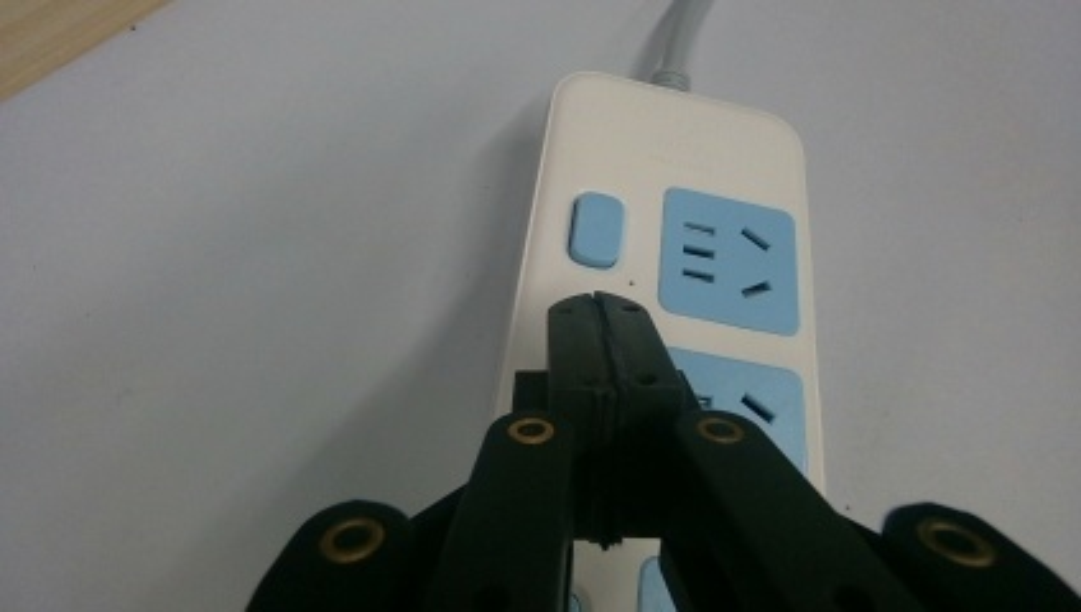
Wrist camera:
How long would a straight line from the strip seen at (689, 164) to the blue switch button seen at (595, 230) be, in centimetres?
Roughly 3.4 cm.
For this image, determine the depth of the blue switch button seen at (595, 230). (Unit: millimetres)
That's 127 mm.
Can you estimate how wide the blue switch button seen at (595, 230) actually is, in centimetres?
Maybe 1.1 cm.
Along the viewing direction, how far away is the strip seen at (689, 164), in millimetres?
About 140 mm.
